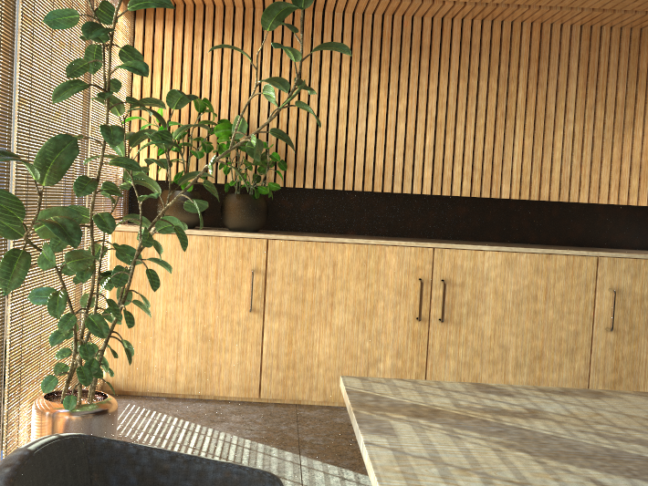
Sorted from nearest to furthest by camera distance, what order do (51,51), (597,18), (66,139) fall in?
(66,139) → (51,51) → (597,18)

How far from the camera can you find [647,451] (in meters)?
2.13

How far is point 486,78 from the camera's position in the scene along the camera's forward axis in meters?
6.63

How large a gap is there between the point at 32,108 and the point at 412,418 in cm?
265

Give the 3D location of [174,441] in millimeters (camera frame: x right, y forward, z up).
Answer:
(-924, 4962, -1231)

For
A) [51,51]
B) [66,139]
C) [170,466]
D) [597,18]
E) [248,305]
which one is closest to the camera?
[170,466]

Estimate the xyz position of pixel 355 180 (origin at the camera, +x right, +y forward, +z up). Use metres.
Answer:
(0.25, 6.62, 0.51)

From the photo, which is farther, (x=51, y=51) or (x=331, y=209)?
(x=331, y=209)

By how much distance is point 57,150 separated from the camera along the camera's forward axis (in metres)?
3.30

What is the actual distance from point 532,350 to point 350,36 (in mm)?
2846

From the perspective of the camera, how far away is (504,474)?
1.86 metres

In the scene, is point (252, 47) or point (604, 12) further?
point (252, 47)

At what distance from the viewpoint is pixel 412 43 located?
6584mm

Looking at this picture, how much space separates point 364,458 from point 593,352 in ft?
15.1

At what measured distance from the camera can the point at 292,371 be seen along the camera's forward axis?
606cm

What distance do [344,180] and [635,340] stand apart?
8.41 feet

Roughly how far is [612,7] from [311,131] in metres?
2.41

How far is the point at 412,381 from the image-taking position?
279 cm

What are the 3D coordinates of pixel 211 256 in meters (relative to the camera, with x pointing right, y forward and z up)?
(-0.84, 5.98, -0.10)

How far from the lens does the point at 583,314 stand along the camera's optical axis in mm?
6152

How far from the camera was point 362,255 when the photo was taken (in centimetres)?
604

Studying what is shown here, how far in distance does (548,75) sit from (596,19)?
54 centimetres

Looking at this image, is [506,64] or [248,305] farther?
[506,64]
